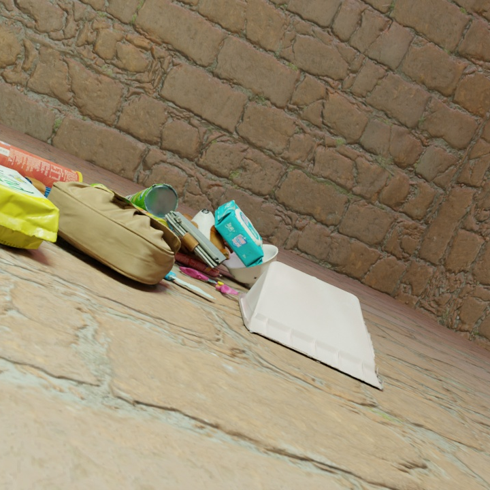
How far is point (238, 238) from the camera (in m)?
1.228
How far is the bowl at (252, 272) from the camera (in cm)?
131.1
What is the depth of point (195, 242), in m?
1.137
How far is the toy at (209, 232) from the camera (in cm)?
130.1
